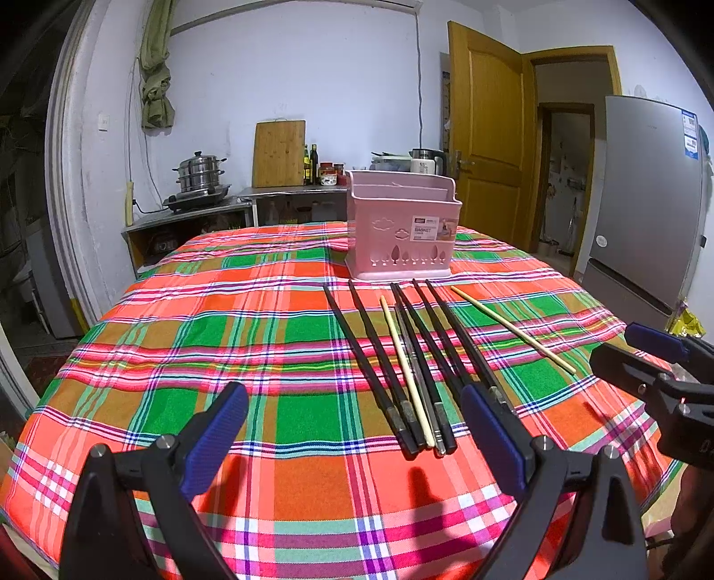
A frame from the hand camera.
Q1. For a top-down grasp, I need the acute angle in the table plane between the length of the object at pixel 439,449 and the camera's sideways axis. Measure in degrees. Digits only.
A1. 89

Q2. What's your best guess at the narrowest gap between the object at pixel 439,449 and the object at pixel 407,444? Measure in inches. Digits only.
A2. 0.4

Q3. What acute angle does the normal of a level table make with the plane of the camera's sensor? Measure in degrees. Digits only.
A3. 27

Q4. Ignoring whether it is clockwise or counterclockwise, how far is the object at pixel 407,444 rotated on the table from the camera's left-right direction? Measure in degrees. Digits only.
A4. 58

